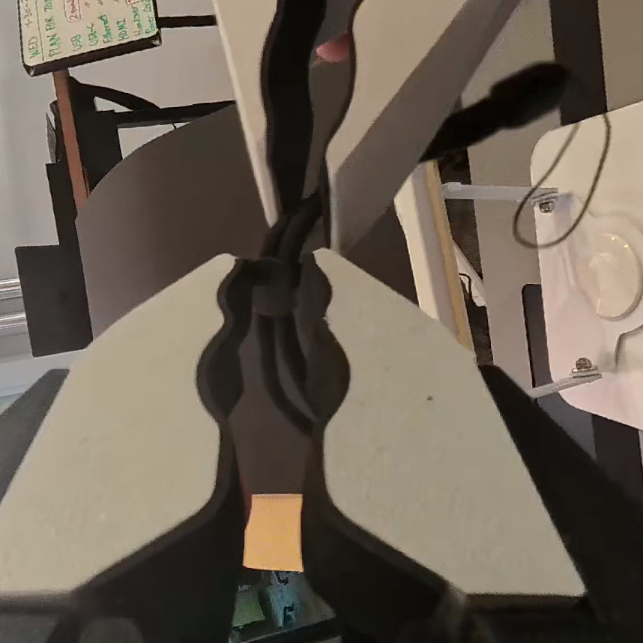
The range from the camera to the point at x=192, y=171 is 46.0 centimetres.
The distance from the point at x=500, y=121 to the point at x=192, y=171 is 35.2 centimetres.
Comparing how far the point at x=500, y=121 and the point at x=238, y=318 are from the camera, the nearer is the point at x=238, y=318.
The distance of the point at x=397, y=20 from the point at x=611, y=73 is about 39.4 centimetres.
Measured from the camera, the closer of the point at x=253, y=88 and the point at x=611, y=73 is the point at x=253, y=88.
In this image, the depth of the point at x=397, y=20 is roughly 10.5 centimetres.
